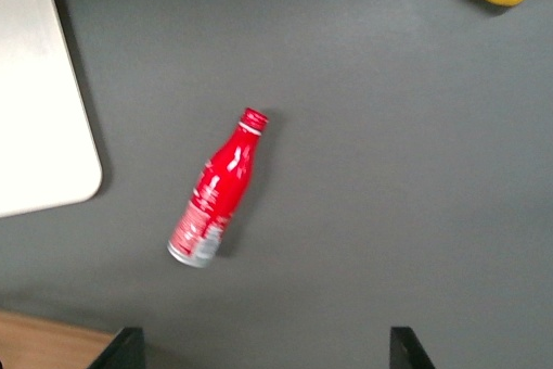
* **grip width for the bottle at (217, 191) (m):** 0.052
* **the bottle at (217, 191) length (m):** 0.190
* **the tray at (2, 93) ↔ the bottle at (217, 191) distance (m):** 0.284
